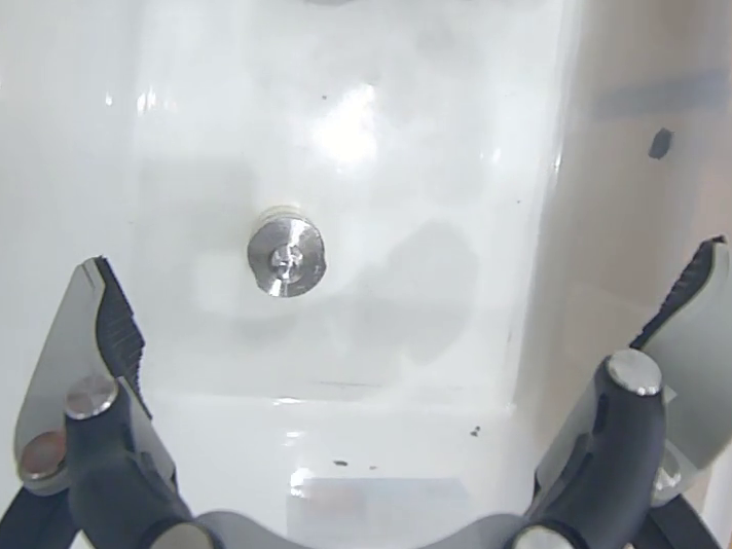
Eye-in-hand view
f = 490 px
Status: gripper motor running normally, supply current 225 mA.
how wide is the stud at (288, 258), more than 0.43 in? Return a boolean.
Answer: true
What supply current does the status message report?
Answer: The reported supply current is 225 mA.
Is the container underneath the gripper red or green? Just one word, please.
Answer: White
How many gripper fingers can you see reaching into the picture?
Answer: There are two gripper fingers in view.
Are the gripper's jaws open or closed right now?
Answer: Wide open
